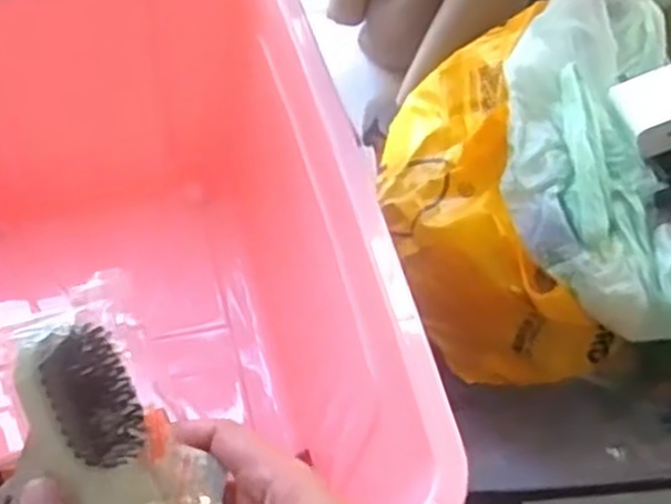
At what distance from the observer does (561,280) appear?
626mm

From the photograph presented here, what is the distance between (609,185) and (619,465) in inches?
11.16

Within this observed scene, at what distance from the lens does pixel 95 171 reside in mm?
831

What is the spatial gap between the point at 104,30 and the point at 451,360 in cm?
43.8

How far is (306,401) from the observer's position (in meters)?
0.733

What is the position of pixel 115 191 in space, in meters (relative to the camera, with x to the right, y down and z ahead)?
(-0.227, -0.063, 0.842)

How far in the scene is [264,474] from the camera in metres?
0.340

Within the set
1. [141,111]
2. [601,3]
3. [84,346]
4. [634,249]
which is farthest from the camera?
[141,111]

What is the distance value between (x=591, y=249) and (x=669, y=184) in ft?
0.264

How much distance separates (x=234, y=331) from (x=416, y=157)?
22.9 cm

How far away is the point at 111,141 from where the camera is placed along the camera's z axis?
825 mm

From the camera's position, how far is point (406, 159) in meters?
0.799

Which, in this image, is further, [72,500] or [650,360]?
[650,360]

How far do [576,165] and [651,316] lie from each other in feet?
0.375

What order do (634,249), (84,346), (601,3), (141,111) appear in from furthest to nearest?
(141,111), (601,3), (634,249), (84,346)

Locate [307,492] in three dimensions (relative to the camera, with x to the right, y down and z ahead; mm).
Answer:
(-12, 95, 331)

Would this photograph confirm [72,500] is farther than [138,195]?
No

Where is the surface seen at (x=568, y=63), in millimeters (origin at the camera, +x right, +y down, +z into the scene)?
(157, -132, 644)

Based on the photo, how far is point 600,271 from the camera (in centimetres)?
61.1

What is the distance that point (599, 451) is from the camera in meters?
0.799

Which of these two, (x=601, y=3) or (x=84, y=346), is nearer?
(x=84, y=346)

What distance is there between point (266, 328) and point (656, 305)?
1.035 ft

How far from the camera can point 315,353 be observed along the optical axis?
29.28 inches
